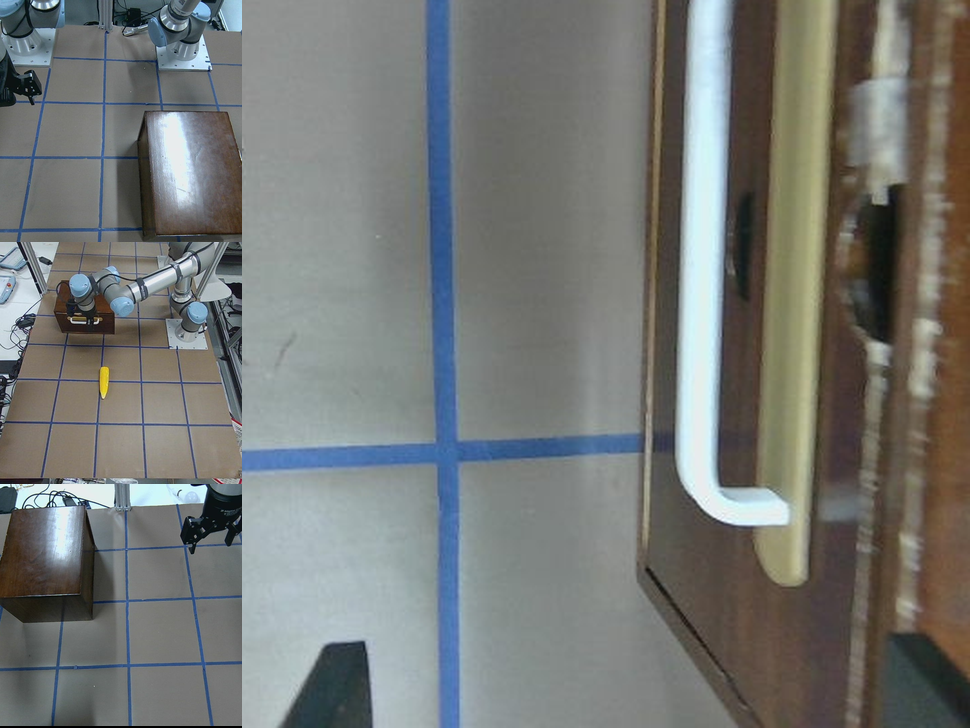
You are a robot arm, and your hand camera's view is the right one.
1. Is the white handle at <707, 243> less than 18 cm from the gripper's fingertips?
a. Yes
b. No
a. Yes
